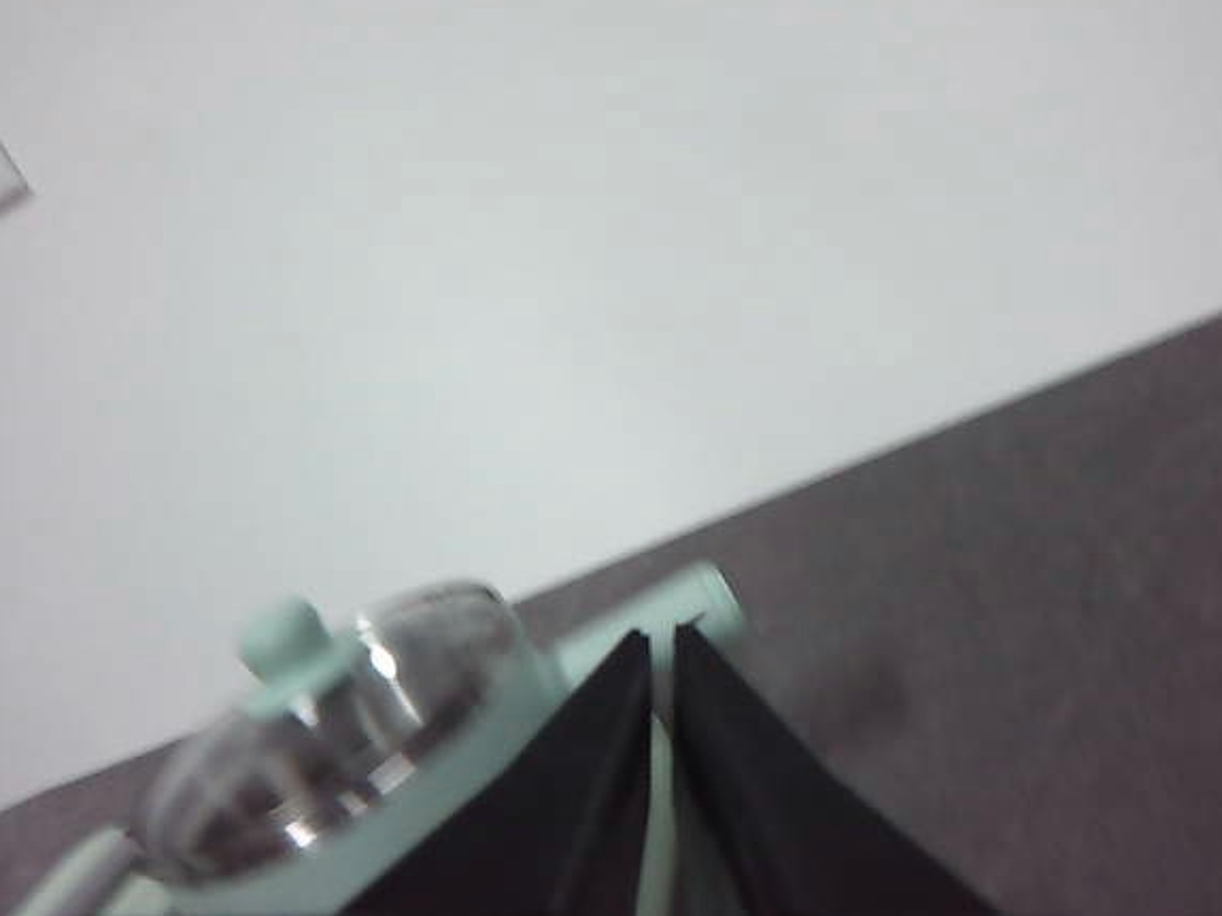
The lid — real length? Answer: 0.151 m.
